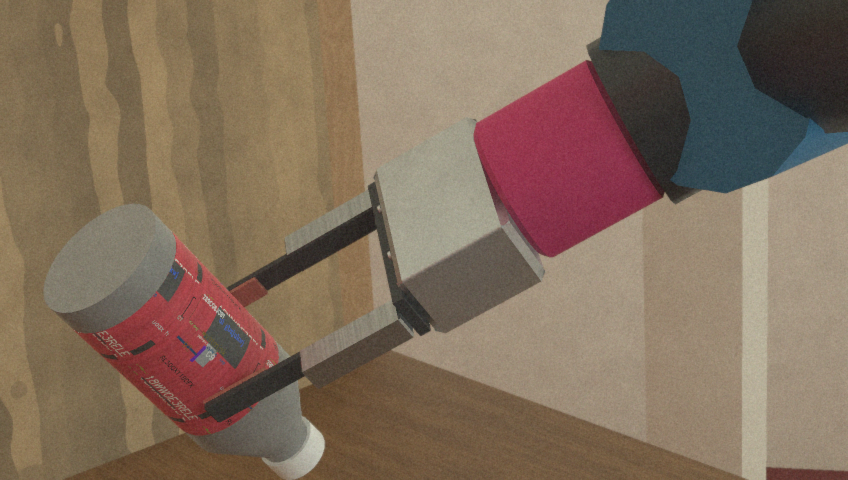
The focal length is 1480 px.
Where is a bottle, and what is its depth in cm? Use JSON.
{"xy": [177, 336], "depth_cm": 65.2}
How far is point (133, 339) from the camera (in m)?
0.645
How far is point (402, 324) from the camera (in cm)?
64.1
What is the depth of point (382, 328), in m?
0.641
